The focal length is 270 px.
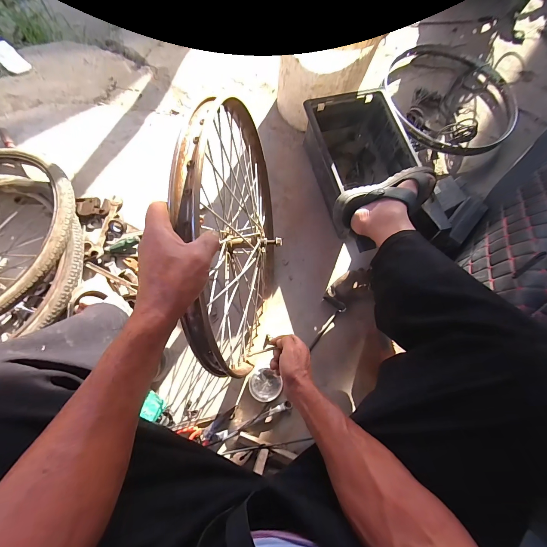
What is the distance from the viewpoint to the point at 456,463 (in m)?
0.391

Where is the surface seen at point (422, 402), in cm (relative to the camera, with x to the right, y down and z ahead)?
(23.8, 20.7, 43.9)

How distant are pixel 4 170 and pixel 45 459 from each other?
3.345 ft

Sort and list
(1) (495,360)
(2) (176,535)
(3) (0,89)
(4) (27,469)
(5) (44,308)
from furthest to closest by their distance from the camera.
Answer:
(3) (0,89) > (5) (44,308) > (1) (495,360) > (2) (176,535) > (4) (27,469)

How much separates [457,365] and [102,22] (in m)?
1.866

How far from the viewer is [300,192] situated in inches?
35.61

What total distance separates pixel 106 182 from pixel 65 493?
0.870 m

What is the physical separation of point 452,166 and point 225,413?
3.596 ft

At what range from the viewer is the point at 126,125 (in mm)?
943

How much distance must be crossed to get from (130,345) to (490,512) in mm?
489

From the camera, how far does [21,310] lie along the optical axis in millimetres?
725

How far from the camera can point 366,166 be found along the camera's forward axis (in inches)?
35.80

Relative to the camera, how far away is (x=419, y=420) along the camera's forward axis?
1.434 ft

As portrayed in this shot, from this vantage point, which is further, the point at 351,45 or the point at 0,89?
the point at 0,89

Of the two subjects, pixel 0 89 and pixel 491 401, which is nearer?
pixel 491 401

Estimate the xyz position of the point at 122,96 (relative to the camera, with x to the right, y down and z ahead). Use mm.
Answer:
(-548, -642, 996)

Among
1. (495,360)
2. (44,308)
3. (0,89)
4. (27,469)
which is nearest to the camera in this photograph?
(27,469)

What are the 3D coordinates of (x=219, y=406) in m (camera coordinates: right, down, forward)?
(-0.138, 0.341, 0.703)

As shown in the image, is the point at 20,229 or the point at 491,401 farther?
the point at 20,229

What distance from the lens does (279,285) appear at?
0.800 metres

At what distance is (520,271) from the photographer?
0.546 m

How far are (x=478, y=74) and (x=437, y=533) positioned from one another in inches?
58.13

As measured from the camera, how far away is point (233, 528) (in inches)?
10.92
